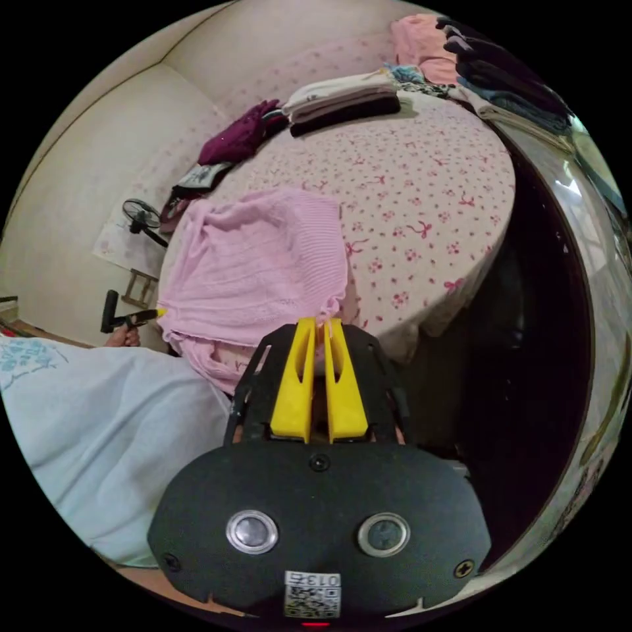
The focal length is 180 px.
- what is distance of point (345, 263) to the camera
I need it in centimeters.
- Roughly 23 cm from the viewpoint.
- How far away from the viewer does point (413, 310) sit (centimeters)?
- That's 19 cm.
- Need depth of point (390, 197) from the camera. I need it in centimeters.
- I'd estimate 24 cm.
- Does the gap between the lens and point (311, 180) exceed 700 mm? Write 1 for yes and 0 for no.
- 0
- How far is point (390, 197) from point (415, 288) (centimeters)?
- Roughly 16 cm.
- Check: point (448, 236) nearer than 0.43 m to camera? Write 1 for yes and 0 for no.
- 1
